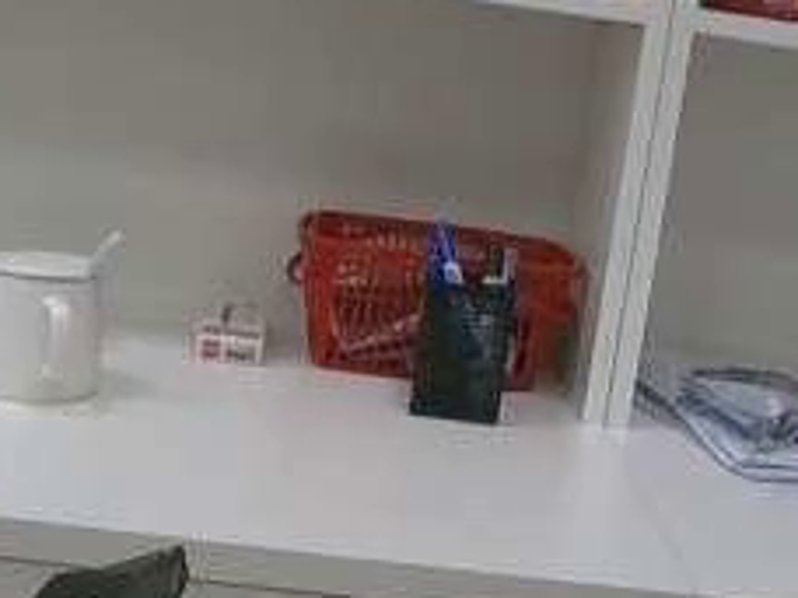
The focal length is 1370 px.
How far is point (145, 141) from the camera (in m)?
1.308
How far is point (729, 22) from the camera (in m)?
1.077
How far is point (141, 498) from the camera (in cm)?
83.0
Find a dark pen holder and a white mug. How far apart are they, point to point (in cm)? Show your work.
Dark pen holder: at (463, 344), depth ≈ 107.8 cm
White mug: at (36, 323), depth ≈ 96.6 cm
Gap in the image plane ≈ 30.4 cm
Depth gap = 107.8 − 96.6 = 11.2 cm
Total distance = √(gap in the image plane² + depth gap²) = √(30.4² + 11.2²) = 32.4 cm
